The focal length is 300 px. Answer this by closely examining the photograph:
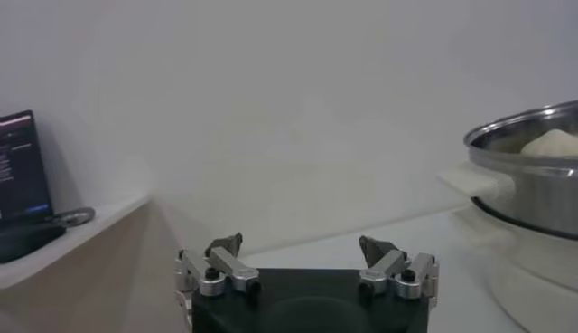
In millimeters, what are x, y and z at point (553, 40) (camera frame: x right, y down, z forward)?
(514, -254, 576)

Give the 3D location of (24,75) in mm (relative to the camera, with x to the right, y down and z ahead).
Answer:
(-582, -210, 650)

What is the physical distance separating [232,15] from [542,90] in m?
0.645

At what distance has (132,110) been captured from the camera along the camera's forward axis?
2.150ft

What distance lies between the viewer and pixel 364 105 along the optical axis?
62.6 cm

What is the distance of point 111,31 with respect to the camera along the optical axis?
2.033 feet

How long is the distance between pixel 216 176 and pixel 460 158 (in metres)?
0.538

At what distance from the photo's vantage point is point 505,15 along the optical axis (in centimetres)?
57.3

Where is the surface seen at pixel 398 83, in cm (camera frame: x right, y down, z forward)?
(22.6, -18.0, 61.2)

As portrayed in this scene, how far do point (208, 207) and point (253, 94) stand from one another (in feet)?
0.917

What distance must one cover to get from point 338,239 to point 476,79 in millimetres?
436

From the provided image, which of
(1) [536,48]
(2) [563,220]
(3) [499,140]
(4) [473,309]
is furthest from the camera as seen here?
(1) [536,48]

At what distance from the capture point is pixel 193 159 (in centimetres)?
67.3

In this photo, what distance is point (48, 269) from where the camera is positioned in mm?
769

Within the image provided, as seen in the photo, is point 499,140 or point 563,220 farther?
point 499,140

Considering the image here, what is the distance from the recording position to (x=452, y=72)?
23.69 inches

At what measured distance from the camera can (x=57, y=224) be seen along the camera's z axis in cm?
51.3

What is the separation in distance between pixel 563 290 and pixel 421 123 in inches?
16.01

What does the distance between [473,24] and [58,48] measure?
2.822ft

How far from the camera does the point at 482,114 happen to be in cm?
61.7

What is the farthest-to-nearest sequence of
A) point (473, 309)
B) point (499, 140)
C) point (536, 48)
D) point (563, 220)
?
1. point (536, 48)
2. point (499, 140)
3. point (473, 309)
4. point (563, 220)

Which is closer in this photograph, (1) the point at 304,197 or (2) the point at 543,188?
(2) the point at 543,188

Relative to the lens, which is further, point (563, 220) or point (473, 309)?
point (473, 309)
